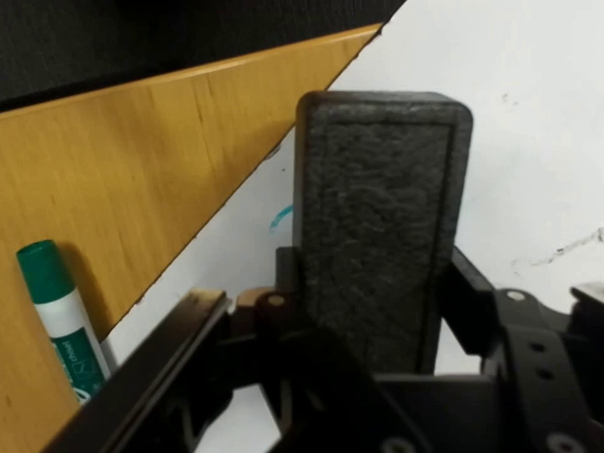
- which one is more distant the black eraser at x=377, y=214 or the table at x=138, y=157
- I'd go with the table.
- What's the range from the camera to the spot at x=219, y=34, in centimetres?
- 88.4 cm, roughly.
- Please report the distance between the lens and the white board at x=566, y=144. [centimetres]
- Close to 20.0 cm.
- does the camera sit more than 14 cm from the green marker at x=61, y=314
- yes
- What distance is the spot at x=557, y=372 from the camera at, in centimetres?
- 9.0 cm.
